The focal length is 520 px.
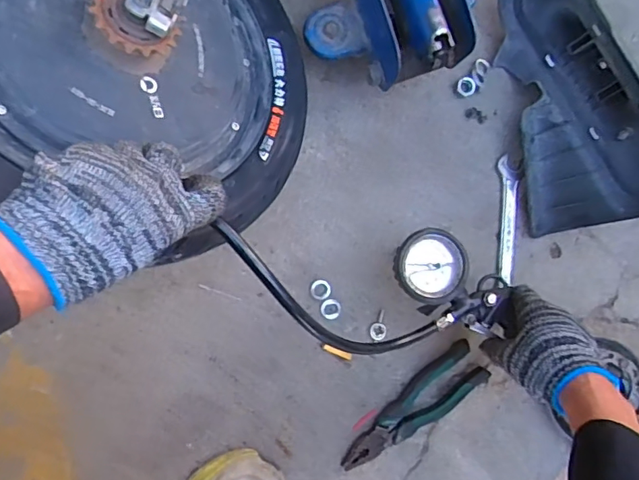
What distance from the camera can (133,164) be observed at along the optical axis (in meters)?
0.32

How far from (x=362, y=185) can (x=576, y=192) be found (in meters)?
0.24

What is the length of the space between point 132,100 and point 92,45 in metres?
0.05

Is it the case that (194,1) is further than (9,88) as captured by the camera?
Yes

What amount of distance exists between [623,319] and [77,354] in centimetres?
62.8

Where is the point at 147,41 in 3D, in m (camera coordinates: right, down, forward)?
(-0.128, -0.148, 0.381)

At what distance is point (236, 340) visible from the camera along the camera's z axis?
0.57 metres

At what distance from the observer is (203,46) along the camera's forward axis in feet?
1.44

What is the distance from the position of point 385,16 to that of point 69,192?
0.31 metres

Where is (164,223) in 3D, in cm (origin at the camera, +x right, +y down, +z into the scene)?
(-9.8, -1.1, 32.8)

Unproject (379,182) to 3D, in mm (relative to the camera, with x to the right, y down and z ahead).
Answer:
(68, -66, 584)

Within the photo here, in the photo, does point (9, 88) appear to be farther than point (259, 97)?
No

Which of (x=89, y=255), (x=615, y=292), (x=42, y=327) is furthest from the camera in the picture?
(x=615, y=292)

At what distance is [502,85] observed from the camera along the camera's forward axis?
586mm

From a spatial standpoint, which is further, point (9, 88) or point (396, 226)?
point (396, 226)

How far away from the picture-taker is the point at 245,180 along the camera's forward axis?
44.5 centimetres

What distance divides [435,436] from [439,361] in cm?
9.3

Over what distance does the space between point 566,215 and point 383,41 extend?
0.29 m

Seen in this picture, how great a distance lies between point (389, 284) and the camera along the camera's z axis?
0.59 m

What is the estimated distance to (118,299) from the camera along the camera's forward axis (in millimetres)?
543

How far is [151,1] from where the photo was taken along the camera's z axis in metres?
0.37

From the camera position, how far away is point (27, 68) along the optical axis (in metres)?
0.36

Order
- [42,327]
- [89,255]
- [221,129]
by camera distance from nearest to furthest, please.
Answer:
1. [89,255]
2. [221,129]
3. [42,327]
